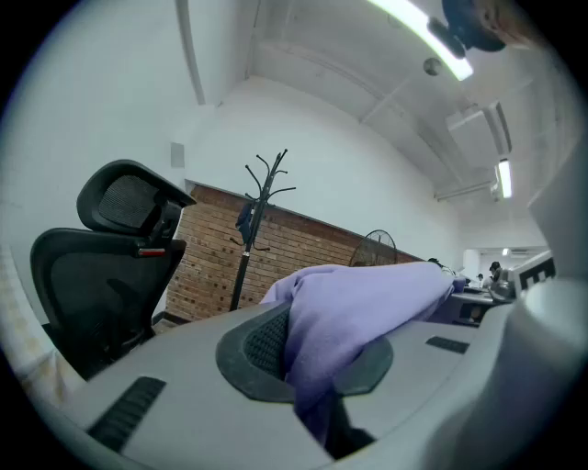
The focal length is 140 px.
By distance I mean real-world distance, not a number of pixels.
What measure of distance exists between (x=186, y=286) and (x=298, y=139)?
1.879 m

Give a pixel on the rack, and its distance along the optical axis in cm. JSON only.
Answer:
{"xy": [254, 229], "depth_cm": 87.9}

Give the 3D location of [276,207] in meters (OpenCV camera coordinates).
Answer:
(-0.181, -0.241, 1.238)

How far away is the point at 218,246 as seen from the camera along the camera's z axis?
118.9 centimetres

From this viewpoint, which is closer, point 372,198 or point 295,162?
point 295,162

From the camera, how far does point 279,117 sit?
4.151 ft

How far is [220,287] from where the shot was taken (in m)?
1.166

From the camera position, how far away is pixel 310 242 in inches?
56.53

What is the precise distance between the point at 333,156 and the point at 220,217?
1.366 metres

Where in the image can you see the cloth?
[354,308]

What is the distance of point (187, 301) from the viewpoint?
106.5 centimetres

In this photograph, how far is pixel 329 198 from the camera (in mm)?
1366

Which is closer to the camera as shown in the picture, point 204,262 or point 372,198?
point 204,262

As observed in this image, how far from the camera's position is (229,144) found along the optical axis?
3.672ft

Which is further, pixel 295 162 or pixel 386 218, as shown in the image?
pixel 386 218

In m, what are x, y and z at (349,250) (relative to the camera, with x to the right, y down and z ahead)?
(0.630, 0.197, 1.560)

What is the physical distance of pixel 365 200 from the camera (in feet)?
4.903

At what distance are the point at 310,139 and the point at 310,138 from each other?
2.8cm

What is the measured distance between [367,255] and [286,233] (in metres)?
0.776
